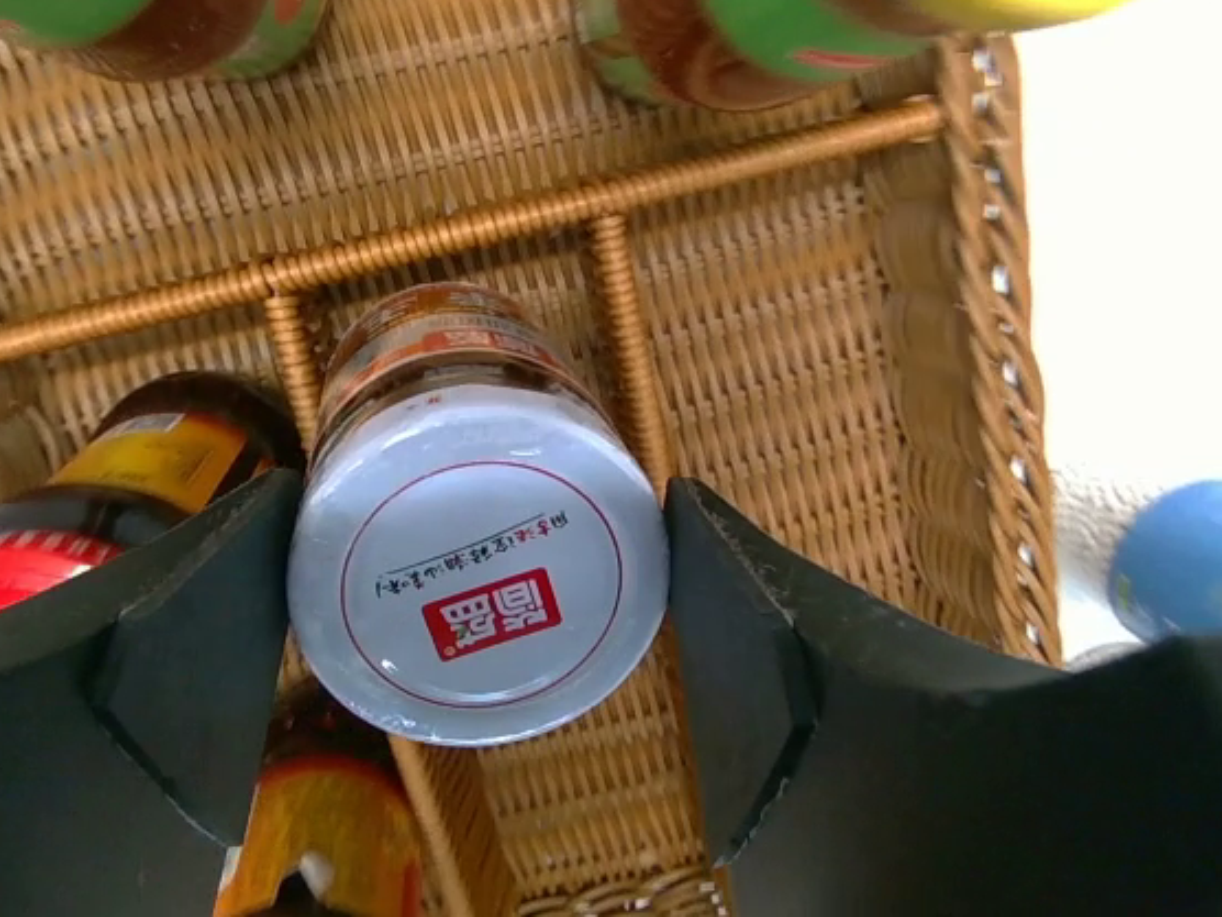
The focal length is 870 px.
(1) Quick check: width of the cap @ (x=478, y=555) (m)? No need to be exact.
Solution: 0.06m
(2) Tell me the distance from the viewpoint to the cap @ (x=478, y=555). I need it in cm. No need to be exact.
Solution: 13cm
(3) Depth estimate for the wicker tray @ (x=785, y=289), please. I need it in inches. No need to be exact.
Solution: 11in
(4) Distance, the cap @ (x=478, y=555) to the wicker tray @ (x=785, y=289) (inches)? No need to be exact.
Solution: 7in
